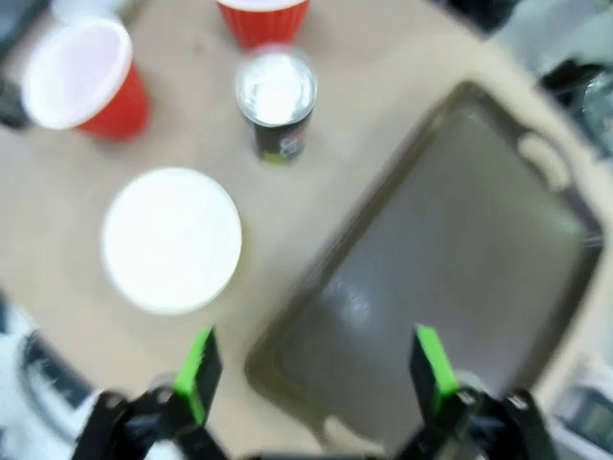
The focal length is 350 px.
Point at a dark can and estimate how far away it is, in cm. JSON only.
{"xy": [275, 81], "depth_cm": 20.6}
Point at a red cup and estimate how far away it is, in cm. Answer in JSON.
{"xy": [259, 23], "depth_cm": 24.3}
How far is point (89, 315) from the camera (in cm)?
29.8
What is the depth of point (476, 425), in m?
0.090
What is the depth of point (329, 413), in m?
0.315
